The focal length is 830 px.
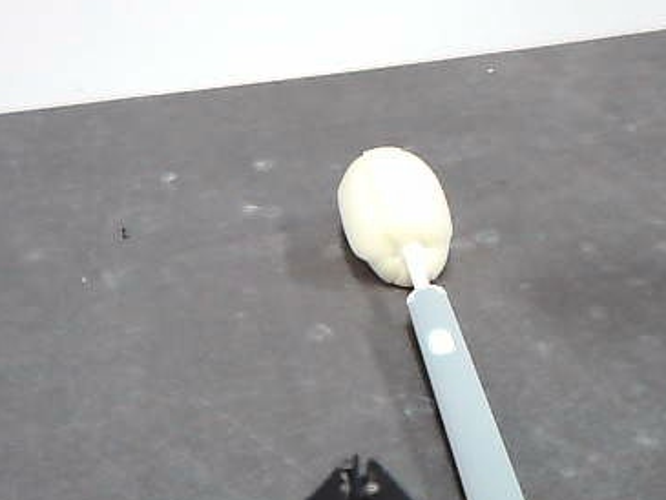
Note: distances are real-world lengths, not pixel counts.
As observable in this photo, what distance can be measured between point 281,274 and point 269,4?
36.3cm

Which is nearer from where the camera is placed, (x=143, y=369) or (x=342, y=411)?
(x=342, y=411)

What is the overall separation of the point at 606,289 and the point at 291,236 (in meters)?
0.18

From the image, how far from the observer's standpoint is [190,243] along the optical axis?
1.575ft

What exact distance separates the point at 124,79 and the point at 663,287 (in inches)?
19.83

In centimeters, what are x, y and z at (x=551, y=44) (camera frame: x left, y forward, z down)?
(-20.4, 78.7, -19.0)

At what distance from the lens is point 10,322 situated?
16.36 inches

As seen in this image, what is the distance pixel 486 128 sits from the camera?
610 mm

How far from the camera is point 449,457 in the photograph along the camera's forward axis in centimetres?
30.2

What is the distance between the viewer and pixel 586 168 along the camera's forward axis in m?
0.53

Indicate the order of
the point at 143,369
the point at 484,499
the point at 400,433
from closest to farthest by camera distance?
1. the point at 484,499
2. the point at 400,433
3. the point at 143,369

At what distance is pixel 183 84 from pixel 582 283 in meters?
0.45

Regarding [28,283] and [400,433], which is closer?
[400,433]

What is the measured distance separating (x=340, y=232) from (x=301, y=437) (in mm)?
180

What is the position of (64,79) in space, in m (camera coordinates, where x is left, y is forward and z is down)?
(0.226, 0.724, -0.143)

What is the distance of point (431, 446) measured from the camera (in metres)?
0.31

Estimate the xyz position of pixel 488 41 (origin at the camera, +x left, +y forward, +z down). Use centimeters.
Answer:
(-14.2, 77.5, -19.0)

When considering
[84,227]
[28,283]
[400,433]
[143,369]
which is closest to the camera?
[400,433]

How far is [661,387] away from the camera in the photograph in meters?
0.33

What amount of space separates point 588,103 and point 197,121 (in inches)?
11.95

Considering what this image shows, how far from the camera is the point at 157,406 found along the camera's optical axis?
1.128ft

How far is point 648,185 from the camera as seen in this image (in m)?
0.50
